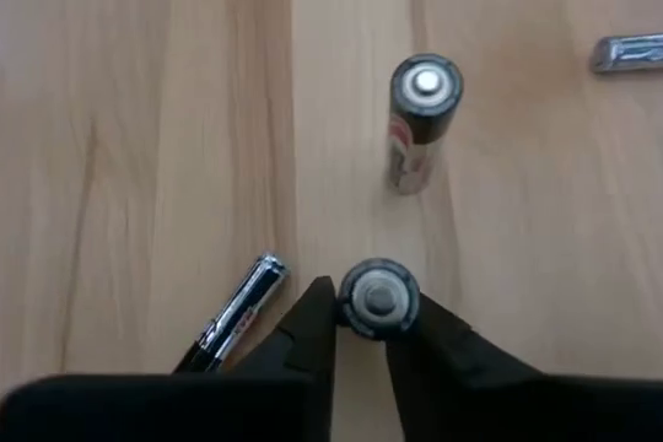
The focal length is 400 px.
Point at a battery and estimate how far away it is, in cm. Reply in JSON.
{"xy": [426, 84], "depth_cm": 7.1}
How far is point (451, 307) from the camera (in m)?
0.108
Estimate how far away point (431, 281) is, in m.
0.110
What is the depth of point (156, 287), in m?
0.116
